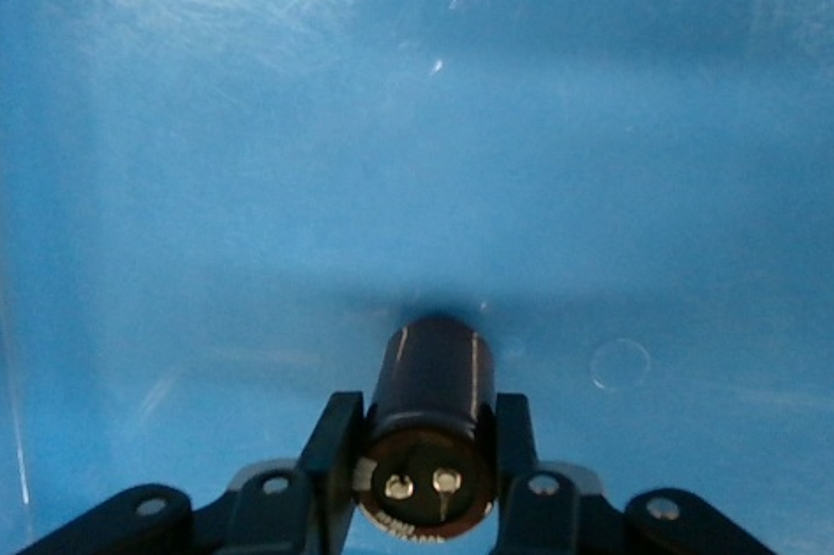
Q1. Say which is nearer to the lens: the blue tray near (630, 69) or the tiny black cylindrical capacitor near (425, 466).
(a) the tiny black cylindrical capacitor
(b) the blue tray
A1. a

